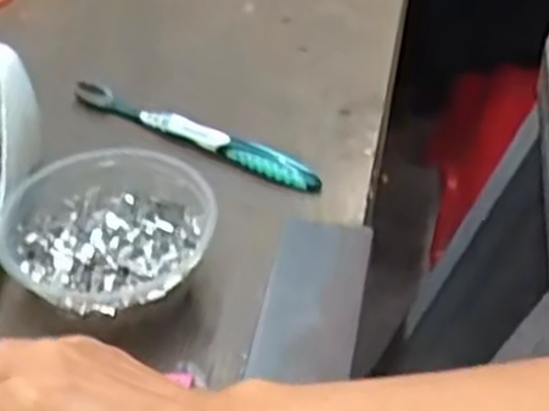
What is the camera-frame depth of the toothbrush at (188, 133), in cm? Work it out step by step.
Edge pixels: (75, 83), (321, 186)
True span parallel to the image plane ≈ 16.6 cm
Apparent span = √((321 - 75)² + (186 - 83)²) = 267 px
Focal length ≈ 900 px
Distance from the camera = focal length · true span / apparent span = 900 · 16.6 / 267 = 56.0 cm
